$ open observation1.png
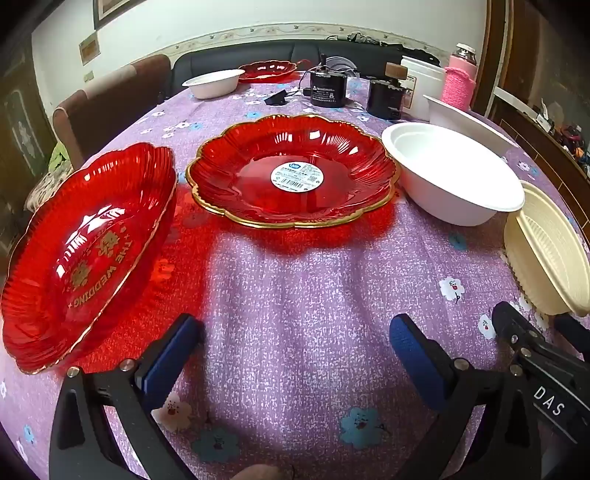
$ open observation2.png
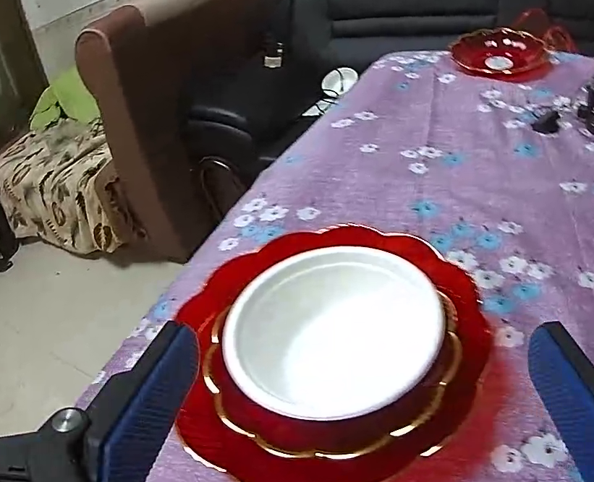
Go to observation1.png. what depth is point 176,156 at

0.211m

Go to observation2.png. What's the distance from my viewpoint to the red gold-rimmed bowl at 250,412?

0.246m

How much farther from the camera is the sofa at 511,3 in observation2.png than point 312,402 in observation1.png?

1.095m

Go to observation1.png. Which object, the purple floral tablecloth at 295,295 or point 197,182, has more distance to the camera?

point 197,182

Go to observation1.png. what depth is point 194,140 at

0.232m

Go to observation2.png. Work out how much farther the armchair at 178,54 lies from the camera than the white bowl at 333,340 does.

1.015m

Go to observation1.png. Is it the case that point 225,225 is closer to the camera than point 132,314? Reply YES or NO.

NO

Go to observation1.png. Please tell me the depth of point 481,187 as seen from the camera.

0.145m

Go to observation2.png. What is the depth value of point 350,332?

0.298m

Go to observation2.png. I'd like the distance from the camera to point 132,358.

0.327m

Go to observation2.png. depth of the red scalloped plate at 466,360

0.236m

